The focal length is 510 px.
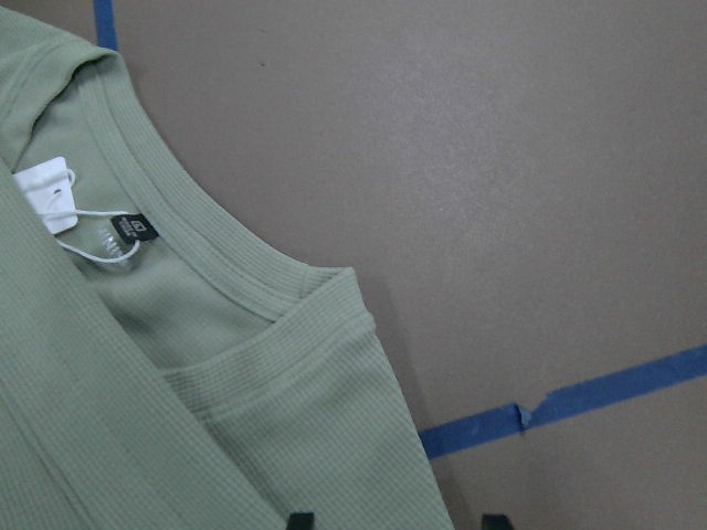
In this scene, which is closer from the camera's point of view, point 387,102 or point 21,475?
point 21,475

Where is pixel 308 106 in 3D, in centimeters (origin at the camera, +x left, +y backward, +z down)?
(2.1, -23.5, -7.2)

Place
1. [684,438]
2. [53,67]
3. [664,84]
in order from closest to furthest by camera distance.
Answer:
[684,438] → [664,84] → [53,67]

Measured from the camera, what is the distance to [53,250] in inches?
8.46

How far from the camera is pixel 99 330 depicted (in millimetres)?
200

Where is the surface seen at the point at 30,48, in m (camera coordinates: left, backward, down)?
(0.166, -0.261, -0.111)

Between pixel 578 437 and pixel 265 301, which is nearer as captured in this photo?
pixel 578 437

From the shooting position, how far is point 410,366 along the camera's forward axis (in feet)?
0.610

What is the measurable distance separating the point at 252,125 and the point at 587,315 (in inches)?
6.39

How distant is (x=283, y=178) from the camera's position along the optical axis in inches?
8.70

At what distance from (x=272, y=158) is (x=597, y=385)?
6.21 inches

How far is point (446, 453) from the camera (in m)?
0.175

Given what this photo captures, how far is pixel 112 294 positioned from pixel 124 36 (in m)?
0.139

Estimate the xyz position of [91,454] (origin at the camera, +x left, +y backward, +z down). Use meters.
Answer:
(0.095, -0.183, 0.069)

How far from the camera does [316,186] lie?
21.8 centimetres

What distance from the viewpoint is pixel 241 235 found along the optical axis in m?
0.210

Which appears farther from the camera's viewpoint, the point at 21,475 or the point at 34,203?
the point at 34,203

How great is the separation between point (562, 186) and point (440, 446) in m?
0.115

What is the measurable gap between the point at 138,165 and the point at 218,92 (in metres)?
0.051

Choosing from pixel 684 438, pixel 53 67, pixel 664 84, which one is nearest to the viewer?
pixel 684 438

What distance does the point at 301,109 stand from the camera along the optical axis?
9.22 inches

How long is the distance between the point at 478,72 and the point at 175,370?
7.19 inches

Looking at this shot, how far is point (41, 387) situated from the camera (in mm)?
194
